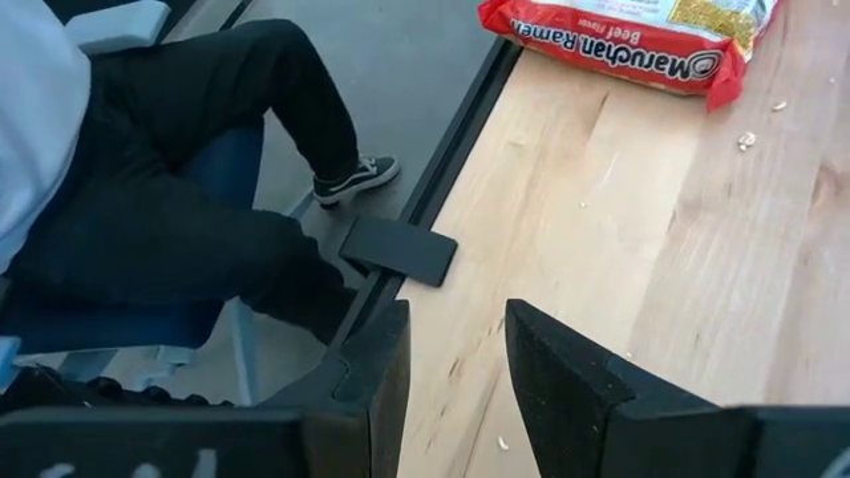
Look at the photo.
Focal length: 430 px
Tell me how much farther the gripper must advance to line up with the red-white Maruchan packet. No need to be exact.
about 0.12 metres
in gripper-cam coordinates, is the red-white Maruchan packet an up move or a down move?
up
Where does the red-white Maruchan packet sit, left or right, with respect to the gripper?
right
